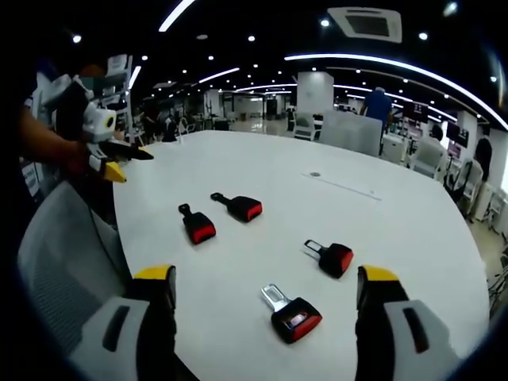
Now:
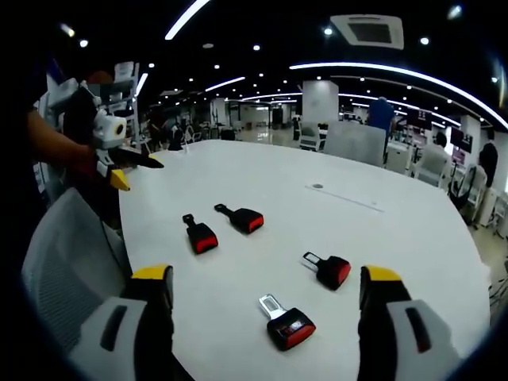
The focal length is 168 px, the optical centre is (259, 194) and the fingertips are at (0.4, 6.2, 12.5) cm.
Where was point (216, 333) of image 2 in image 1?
[217, 327]
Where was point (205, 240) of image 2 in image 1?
[202, 229]
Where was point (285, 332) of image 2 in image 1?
[291, 324]
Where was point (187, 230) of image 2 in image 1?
[183, 220]
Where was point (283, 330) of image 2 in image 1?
[289, 322]
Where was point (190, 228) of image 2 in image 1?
[186, 218]
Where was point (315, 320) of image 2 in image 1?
[320, 309]
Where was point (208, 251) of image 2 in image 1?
[206, 241]
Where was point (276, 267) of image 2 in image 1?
[277, 255]
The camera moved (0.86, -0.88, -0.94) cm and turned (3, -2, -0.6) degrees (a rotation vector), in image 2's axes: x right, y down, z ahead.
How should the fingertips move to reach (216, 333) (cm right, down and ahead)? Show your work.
Match in image 1: (217, 327)
Lens distortion: too large to triangulate
Depth ≈ 16.0 cm
Right of the camera ≈ -5.8 cm
Down from the camera ≈ 18.6 cm
Offset = (right, down, depth) - fingertips = (-5.8, 18.6, 16.0) - (0.4, 6.2, 12.5) = (-6.2, 12.4, 3.5) cm
Between the fingers? no
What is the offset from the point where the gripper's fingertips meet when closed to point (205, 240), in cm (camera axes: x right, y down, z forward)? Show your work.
Match in image 1: (202, 229)
Lens distortion: small
Corrected for the turn = (202, 229) rotated by (-3, 2, 0.6) degrees = (207, 237)
Parallax in y = 237 - 240 = -3 px, too small to triangulate
Depth ≈ 29.9 cm
Right of the camera ≈ -10.4 cm
Down from the camera ≈ 8.7 cm
Offset = (right, down, depth) - fingertips = (-10.4, 8.7, 29.9) - (0.4, 6.2, 12.5) = (-10.8, 2.5, 17.4) cm
Between the fingers? no
